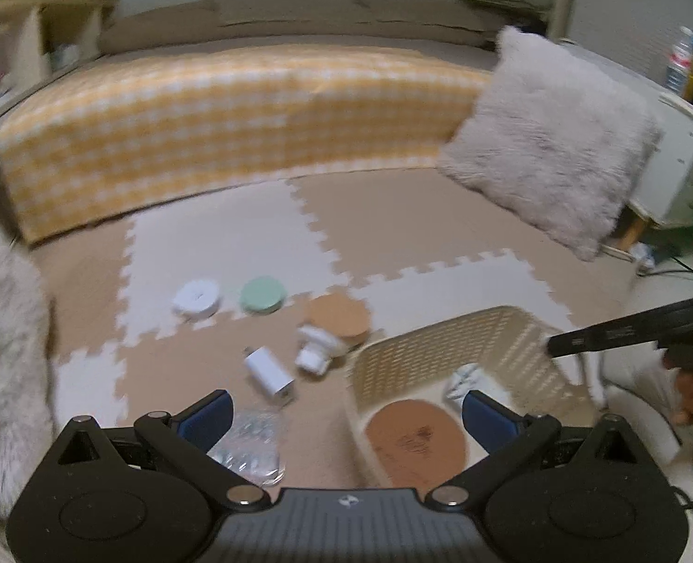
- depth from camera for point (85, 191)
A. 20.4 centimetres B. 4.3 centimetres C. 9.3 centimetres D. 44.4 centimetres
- D
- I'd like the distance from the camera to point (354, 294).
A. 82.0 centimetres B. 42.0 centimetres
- B
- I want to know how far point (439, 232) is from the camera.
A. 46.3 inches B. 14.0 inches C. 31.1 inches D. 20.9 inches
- D
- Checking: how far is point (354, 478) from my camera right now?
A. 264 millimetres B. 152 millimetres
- A
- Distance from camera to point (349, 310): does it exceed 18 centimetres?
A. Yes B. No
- A
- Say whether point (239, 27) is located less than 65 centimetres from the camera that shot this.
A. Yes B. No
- B
